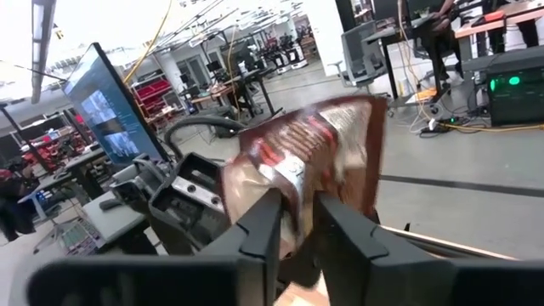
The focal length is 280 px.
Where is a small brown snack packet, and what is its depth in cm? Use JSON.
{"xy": [310, 152], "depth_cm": 9.7}
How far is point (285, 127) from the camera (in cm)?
10.5
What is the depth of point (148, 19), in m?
4.440
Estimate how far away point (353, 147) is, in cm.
11.2
